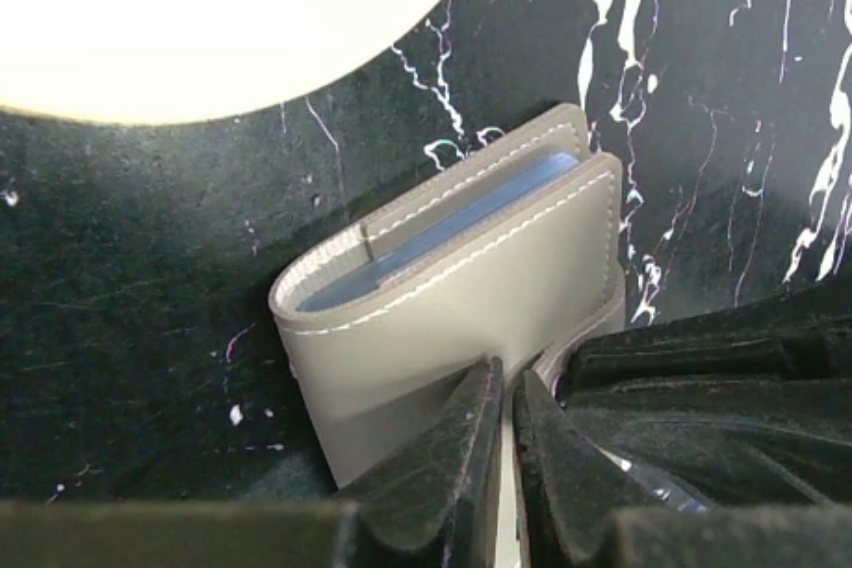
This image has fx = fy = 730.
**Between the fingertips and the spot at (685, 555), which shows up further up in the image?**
the fingertips

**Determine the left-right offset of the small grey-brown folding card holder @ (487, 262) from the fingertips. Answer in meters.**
0.003 metres to the left

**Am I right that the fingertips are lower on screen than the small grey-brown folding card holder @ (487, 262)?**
yes

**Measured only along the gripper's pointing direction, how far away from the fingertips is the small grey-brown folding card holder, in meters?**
0.005 metres

